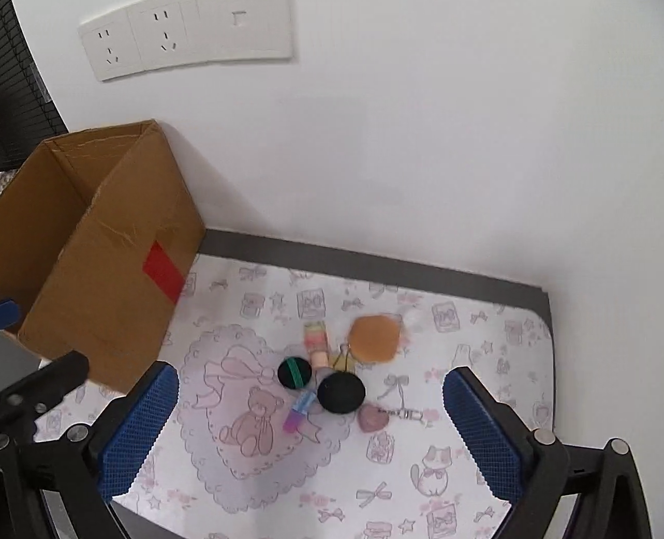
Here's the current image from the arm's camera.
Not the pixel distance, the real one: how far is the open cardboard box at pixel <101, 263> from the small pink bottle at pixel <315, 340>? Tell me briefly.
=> Roughly 26.2 cm in a straight line.
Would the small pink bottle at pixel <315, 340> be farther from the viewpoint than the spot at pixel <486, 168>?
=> yes
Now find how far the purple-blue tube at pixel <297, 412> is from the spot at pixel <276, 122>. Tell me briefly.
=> approx 32.5 cm
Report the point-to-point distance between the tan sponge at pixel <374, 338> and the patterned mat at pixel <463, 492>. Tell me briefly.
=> Roughly 23.6 cm.
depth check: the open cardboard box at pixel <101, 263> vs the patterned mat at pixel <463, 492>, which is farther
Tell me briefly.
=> The patterned mat is the more distant one.
